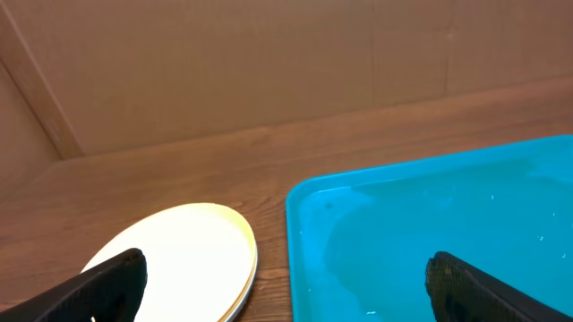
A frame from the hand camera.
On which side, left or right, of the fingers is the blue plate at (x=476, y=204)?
Right.
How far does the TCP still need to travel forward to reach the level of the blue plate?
0.197 m.
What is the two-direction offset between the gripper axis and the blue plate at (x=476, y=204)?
0.211 m right / 0.111 m down.
